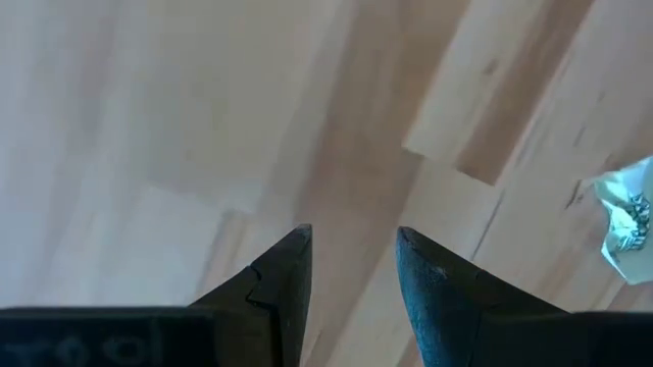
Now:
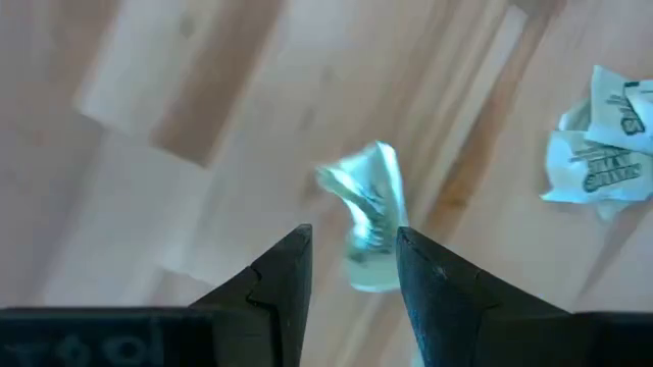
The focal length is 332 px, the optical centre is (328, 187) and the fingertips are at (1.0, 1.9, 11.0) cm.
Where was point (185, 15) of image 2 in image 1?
[490, 57]
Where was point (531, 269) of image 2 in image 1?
out of view
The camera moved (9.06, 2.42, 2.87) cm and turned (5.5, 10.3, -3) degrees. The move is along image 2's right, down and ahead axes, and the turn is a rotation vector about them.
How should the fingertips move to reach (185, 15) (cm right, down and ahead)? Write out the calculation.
Same point in image 1: (490, 57)
Lens distortion: small
Without the rotation = (490, 57) rotated by (-5.5, -10.3, 3) degrees = (423, 106)
Disparity in x = 423 − 185 = 238 px
Pixels from centre = 423 − 328 = 95 px
Depth = (focal length × move right − pixels from centre × move ahead) ÷ disparity = (332 × 9.06 − 95 × 2.87) ÷ 238 = (3007.92 − 272.65) ÷ 238 = 2735.27 ÷ 238 = 11.5 cm
Right of the camera = (x − centre x) × depth ÷ focal length = (185 − 328) × 11.5 ÷ 332 = -5.0 cm
Down from the camera = (y − centre y) × depth ÷ focal length = (15 − 187) × 11.5 ÷ 332 = -6.0 cm
From the fingertips = (right, down, depth) − fingertips = (-5.0, -6.0, 11.5) − (1.0, 1.9, 11.0) = (-6.0, -7.9, 0.5) cm
Would the fingertips close on that exact spot? no
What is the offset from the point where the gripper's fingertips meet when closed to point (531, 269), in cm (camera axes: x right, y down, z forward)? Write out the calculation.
Same point in image 1: out of view, so can't triangulate
Depth by eye ≈ 16.0 cm
Right of the camera = (x − centre x) × depth ÷ focal length = (531 − 328) × 16.0 ÷ 332 = 9.8 cm
Down from the camera = (y − centre y) × depth ÷ focal length = (269 − 187) × 16.0 ÷ 332 = 4.0 cm
From the fingertips = (right, down, depth) − fingertips = (9.8, 4.0, 16.0) − (1.0, 1.9, 11.0) = (8.8, 2.1, 5.0) cm
Would the fingertips close on that exact spot? no
